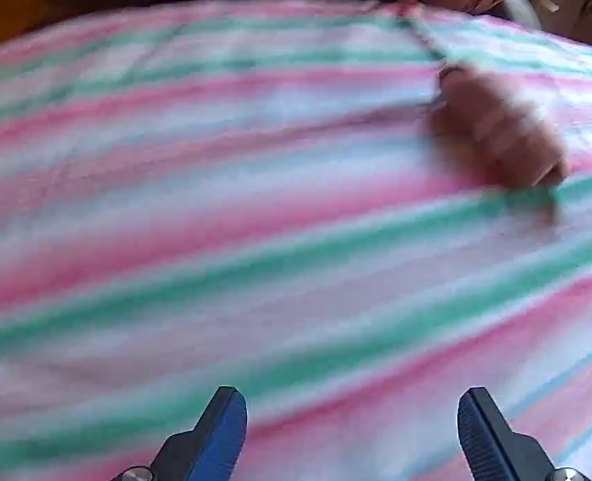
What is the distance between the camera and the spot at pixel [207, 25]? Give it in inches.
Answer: Estimated at 10.1 in.
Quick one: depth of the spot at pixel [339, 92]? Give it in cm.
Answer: Somewhere near 23.9 cm.
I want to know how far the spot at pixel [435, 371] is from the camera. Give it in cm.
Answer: I'd say 15.6 cm.
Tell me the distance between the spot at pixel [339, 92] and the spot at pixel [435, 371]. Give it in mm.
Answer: My estimate is 165 mm.
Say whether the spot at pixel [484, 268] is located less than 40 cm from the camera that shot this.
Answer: yes
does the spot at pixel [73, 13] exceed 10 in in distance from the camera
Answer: yes
